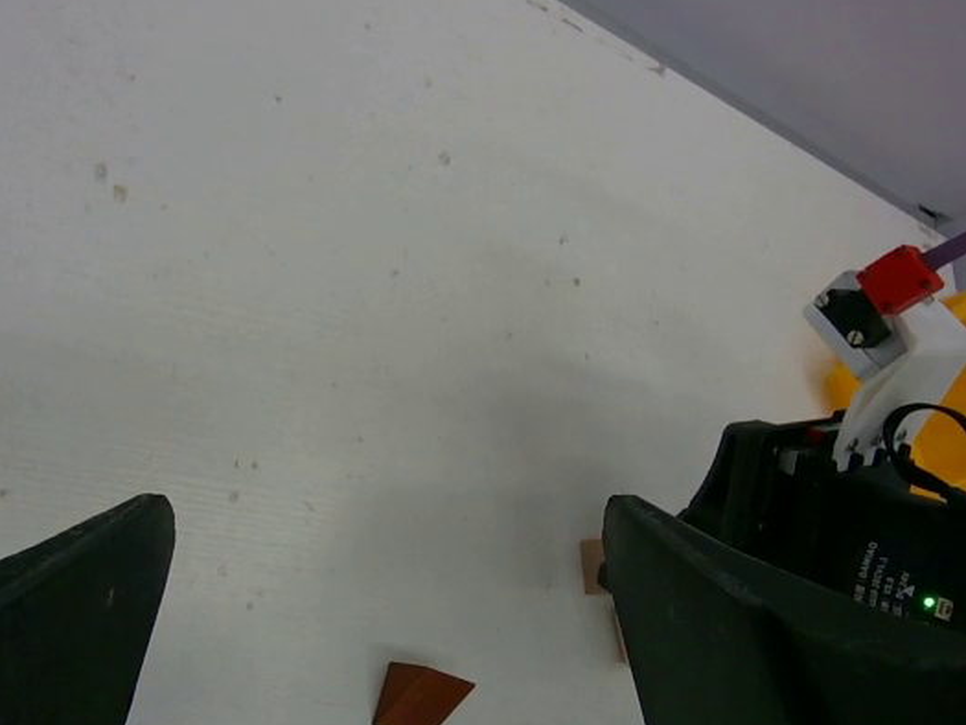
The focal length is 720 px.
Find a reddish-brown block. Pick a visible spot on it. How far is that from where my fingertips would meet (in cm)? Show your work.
Where the fingertips would meet: at (380, 545), depth ≈ 14.8 cm
Reddish-brown block: at (418, 698), depth ≈ 31.8 cm
Ahead = object depth - fingertip depth = 31.8 - 14.8 = 17.0 cm
Right of the fingertips ≈ 0.7 cm
Down from the fingertips ≈ 9.6 cm
Distance = √(ahead² + right² + down²) = √(17.0² + 0.7² + 9.6²) = 19.5 cm
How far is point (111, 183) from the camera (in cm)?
30.3
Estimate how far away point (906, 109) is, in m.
0.610
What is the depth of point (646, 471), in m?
0.444
